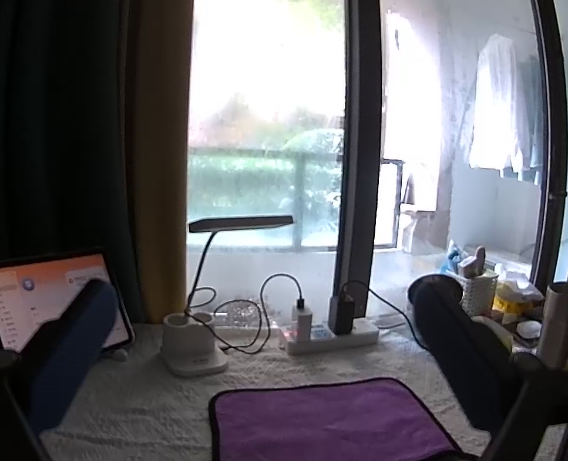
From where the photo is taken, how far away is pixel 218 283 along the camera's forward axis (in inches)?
31.41

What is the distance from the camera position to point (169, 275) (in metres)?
0.64

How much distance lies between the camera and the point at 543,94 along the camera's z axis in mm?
988

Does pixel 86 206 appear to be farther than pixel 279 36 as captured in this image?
No

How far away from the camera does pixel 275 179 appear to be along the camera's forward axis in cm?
79.7

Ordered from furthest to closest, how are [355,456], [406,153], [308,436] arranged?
1. [406,153]
2. [308,436]
3. [355,456]

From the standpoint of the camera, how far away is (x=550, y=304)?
0.49 m

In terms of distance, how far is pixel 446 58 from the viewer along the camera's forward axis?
2.782ft

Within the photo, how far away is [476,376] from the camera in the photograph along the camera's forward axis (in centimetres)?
7.7

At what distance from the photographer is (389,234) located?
2.957ft

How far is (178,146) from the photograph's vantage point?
58.1 centimetres

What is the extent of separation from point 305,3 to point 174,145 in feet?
1.60

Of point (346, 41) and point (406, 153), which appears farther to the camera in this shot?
point (406, 153)

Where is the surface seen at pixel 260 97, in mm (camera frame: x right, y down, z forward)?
(-50, -290, 746)

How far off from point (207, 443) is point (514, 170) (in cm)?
118.3

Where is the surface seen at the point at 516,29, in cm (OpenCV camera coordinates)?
(84.9, -67.3, 92.6)

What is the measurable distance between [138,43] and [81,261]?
1.272ft

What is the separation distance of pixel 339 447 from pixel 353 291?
0.50 metres

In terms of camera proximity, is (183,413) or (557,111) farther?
(557,111)

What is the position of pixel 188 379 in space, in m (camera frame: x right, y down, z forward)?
(-0.146, 0.241, 0.524)

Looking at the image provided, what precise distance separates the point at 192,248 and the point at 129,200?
192mm

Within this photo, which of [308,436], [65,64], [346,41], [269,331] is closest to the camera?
[308,436]

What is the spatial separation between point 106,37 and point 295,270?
2.118 ft
